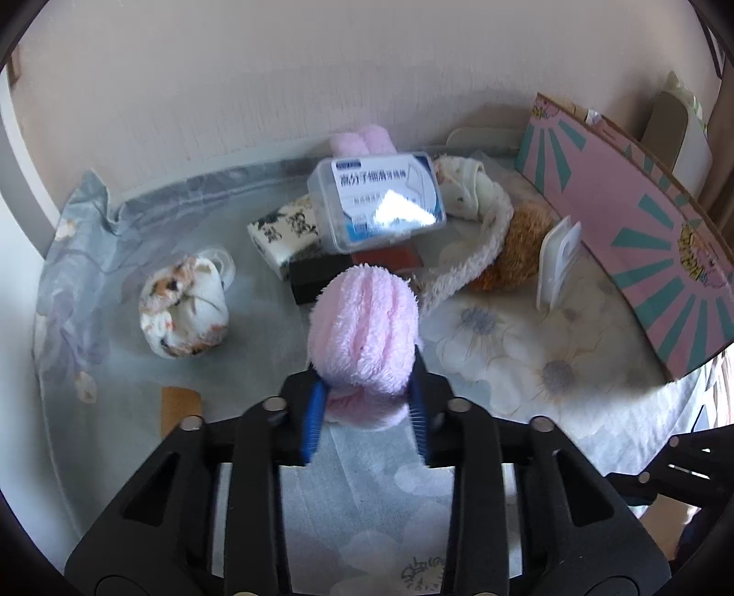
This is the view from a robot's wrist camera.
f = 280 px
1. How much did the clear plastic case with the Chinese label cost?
Can't tell from the photo.
2. Is the rolled floral cloth located at (184, 312) nearer to the camera than the point at (225, 90), or the other way round?
The rolled floral cloth located at (184, 312).
3. Tell me how far it is between the rolled floral cloth located at (184, 312) and the fluffy pink rolled towel located at (365, 330). No need to be exact.
About 12 centimetres.
4. Is the point located at (317, 278) nearer to the point the photo was taken from than the fluffy pink rolled towel located at (365, 330)? True or false?
False.
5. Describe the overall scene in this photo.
A black two-fingered gripper reaches over a surface covered with a grey-blue floral cloth, with a fluffy item between its fingers. Various small things lie around, including a clear plastic case with a Chinese label, bundled floral fabric and something brown and fuzzy. A patterned box stands on the right, and a pale wall is behind.
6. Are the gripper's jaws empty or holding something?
They are closed around a fluffy pink item.
